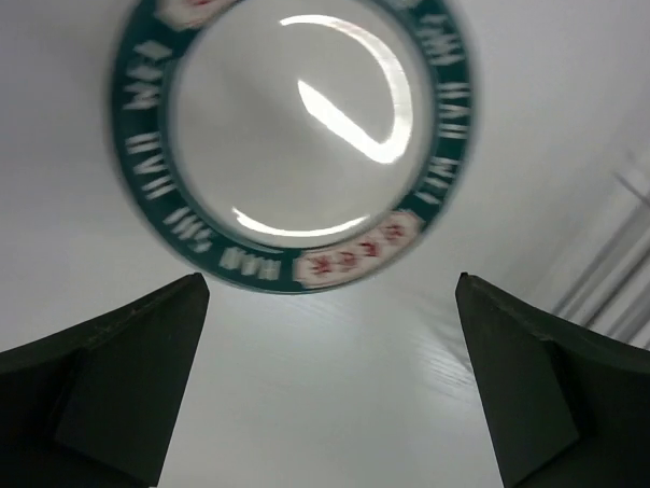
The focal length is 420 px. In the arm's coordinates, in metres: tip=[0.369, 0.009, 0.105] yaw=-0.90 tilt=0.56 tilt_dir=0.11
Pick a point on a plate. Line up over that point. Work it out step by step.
Plate: pixel (291, 108)
Spot straight below the gripper: (281, 200)
Gap right in the picture ≈ 0.009 m
Gap up in the picture ≈ 0.048 m
Picture right, in the arm's axes = (cos(yaw), sin(yaw)) = (cos(-0.90), sin(-0.90)) = (0.622, -0.783)
Picture up, in the arm's axes = (-sin(yaw), cos(yaw)) = (0.783, 0.622)
Move = gap right × picture right + gap up × picture up = 0.009 × (0.622, -0.783) + 0.048 × (0.783, 0.622) = (0.043, 0.023) m
Target = tip + move = (0.369, 0.009) + (0.043, 0.023) = (0.412, 0.032) m
Distance to move = √(0.043² + 0.023²) = 0.049 m
Already lined up (within 0.02 m)? 0.049 ≥ 0.02, so no
